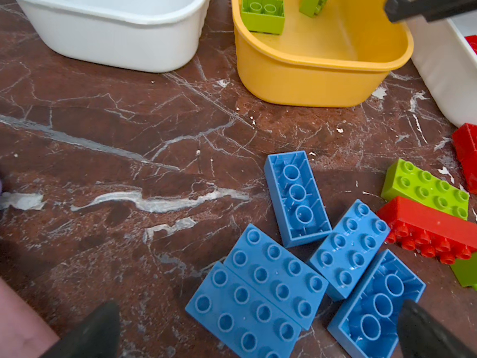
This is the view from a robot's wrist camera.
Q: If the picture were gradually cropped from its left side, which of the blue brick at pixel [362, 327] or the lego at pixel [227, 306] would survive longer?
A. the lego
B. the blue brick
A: B
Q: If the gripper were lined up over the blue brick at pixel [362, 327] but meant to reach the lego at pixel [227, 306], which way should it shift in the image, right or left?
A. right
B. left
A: B
